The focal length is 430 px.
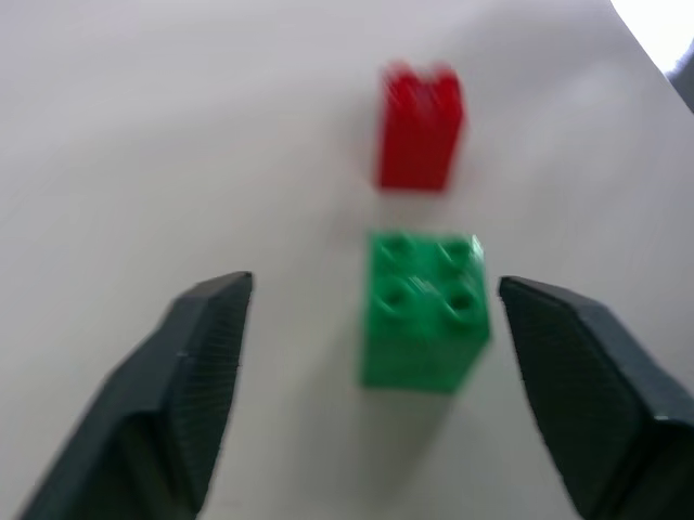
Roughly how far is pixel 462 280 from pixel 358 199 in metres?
0.084

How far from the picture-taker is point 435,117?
15.6 centimetres

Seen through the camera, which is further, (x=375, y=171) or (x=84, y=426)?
(x=375, y=171)

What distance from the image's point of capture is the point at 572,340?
0.073 m

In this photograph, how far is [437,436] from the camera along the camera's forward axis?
0.390 ft

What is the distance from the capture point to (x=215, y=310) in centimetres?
7.6

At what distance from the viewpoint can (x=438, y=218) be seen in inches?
6.87

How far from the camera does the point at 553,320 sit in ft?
0.258

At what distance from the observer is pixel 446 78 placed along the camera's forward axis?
0.543ft

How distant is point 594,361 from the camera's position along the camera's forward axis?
6.7cm

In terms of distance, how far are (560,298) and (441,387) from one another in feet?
0.176

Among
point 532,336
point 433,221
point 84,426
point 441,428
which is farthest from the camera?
point 433,221

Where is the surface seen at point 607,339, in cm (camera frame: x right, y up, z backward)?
(4.2, -1.2, -6.7)

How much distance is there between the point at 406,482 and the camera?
0.366 ft

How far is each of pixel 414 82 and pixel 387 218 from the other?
5.3cm

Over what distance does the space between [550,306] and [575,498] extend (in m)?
0.033

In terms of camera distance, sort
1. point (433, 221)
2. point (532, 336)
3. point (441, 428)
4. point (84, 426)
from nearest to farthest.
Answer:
1. point (84, 426)
2. point (532, 336)
3. point (441, 428)
4. point (433, 221)

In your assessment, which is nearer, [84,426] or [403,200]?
[84,426]

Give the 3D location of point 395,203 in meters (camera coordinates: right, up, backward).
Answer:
(0.020, 0.025, -0.179)

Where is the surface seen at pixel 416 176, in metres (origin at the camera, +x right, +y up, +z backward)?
(0.029, 0.035, -0.176)

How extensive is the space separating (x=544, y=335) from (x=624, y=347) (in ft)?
0.055

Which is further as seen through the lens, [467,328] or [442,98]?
[442,98]

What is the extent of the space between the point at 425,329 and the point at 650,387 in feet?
0.157
